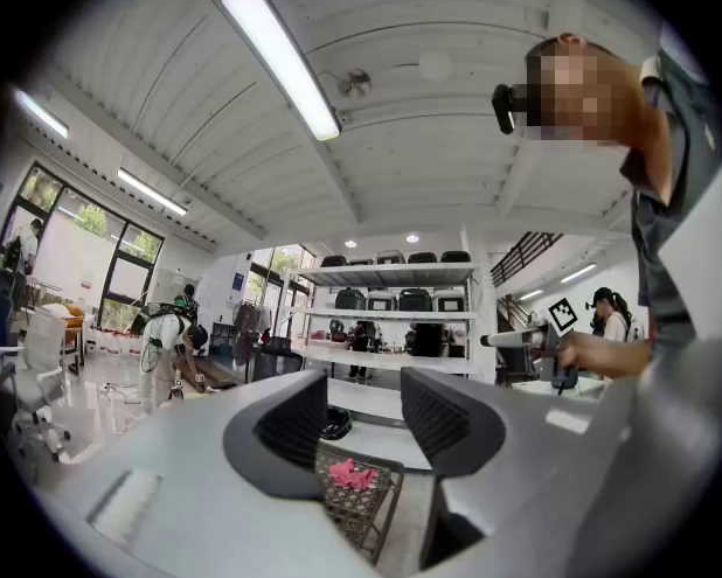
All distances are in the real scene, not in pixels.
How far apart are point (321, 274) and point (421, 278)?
3.458 feet

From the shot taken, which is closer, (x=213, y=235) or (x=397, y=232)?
(x=397, y=232)

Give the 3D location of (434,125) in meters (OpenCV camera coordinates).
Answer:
(0.598, -1.353, 1.059)

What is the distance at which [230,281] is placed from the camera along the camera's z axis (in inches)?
155.98

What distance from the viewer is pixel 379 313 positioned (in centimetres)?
141.9

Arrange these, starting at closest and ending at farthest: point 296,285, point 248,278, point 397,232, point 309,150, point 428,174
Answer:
point 309,150 < point 428,174 < point 397,232 < point 248,278 < point 296,285

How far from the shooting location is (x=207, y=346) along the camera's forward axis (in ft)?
9.94

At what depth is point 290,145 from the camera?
1.35 m

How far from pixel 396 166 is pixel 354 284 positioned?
4.647 feet

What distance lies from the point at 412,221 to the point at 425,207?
26.4cm

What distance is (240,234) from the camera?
10.085 ft

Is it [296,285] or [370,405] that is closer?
[370,405]

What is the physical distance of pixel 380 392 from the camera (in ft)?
5.39

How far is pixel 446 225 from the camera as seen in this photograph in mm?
1997

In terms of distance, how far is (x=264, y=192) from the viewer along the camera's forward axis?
6.496ft

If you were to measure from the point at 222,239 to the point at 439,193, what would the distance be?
433.3 cm

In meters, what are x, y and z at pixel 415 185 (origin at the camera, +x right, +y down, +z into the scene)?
(0.611, -1.176, 1.756)
